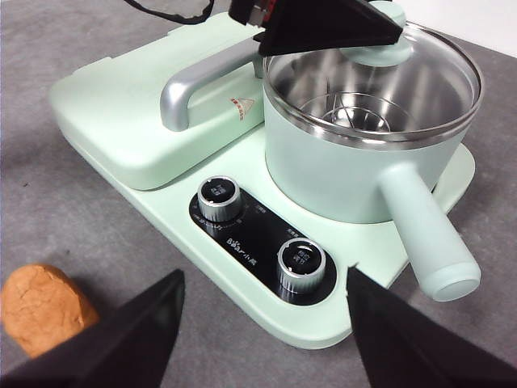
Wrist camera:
Q: Where does the potato at pixel 39,306 sit, left or right, with respect to the gripper?
(A) right
(B) left
A: B
Q: What distance along the pointing axis separates the jaws from the flat hinged griddle cover at pixel 137,122?
(A) 8 in
(B) 15 in
(C) 27 in
(D) 47 in
A: A
Q: How big is the sideways gap from the hand to the small steamer at pixel 339,170, and which way?
(A) left: 2 in
(B) right: 2 in
A: B
Q: Forward distance along the tool axis, fingertips to the small steamer at pixel 339,170?
(A) 5 in
(B) 12 in
A: A
Q: Distance from the jaw tips to the potato at pixel 39,306 along the approach axis?
(A) 8 in
(B) 16 in
(C) 4 in
(D) 31 in
A: C
Q: How far do I need to slide sideways to line up with the flat hinged griddle cover at pixel 137,122?
(A) right: 4 in
(B) left: 4 in
A: B
